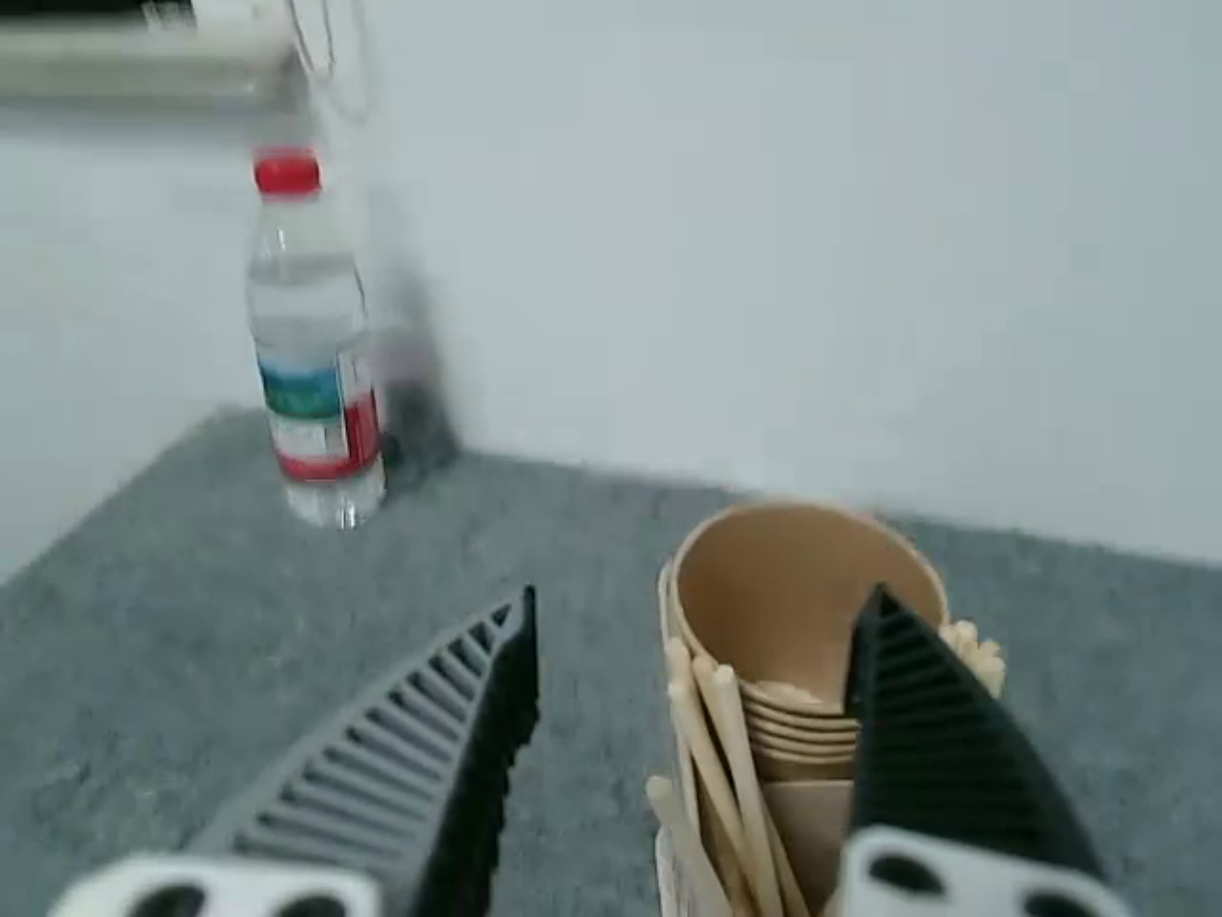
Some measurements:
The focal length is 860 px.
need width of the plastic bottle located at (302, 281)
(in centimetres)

5.5 centimetres.

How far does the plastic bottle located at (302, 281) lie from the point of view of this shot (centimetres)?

43.8 centimetres.

